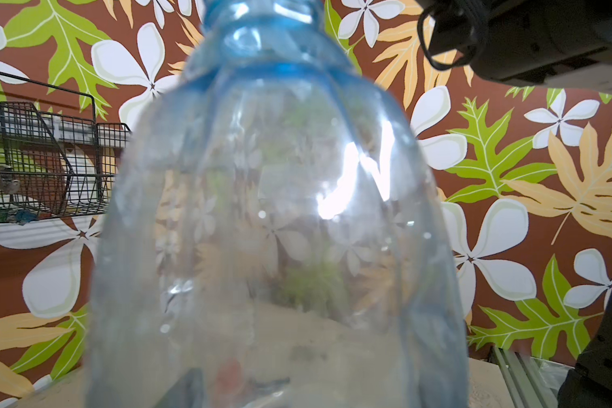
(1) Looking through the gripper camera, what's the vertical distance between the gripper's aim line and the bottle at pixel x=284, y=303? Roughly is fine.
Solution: Up: 25 millimeters
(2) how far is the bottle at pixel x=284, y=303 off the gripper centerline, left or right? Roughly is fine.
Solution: Left: 8 millimeters
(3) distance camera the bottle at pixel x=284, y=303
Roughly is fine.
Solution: 95 millimeters
